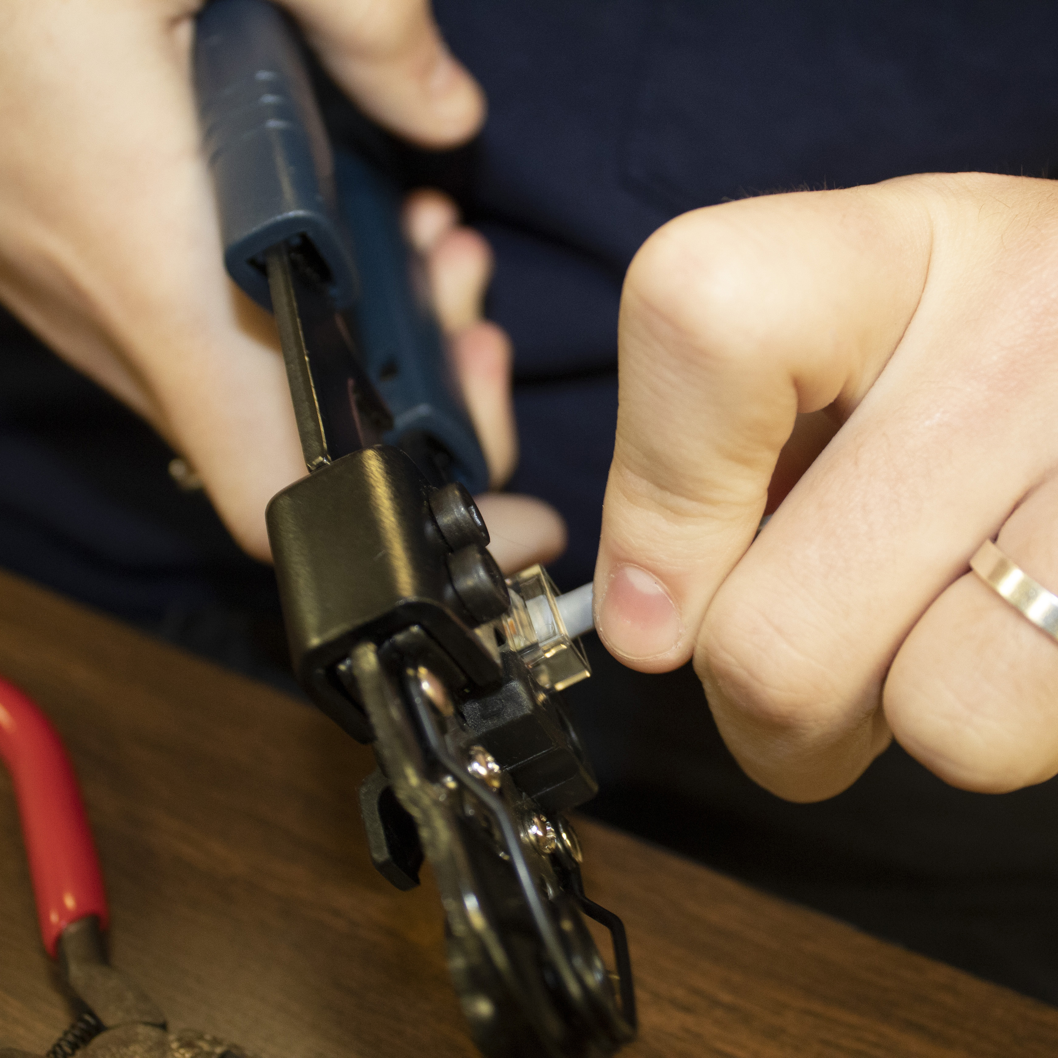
is the spot at pixel (x=429, y=629) more distant from the lens than the spot at pixel (x=278, y=158)
True or false?
Answer:
False
Give me the difference in range between the spot at pixel (x=645, y=138) and the spot at pixel (x=994, y=736), the first being farther. Measure in centimetres. Leave out the unit.
Answer:
5.6
At what distance from the camera does the clear plastic connector housing appear (centimetres)? Leave out the unit.
Answer:
12.5
How far off is the spot at pixel (x=994, y=736) from the clear plastic connector housing at (x=542, y=632) (centimetres)? Leave out the unit.
Answer:
4.6
